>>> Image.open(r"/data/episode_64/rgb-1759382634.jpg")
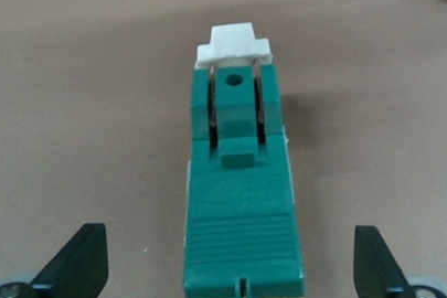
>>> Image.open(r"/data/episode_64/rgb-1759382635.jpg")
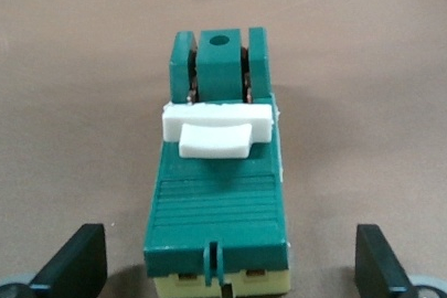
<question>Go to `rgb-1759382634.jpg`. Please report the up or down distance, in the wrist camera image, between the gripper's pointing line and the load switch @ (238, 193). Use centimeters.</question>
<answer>1.8 centimeters up</answer>
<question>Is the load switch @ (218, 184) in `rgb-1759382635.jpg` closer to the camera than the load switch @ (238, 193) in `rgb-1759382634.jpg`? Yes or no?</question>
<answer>yes</answer>
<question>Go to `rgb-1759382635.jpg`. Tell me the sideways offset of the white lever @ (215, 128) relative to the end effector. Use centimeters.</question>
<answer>0.5 centimeters to the left</answer>
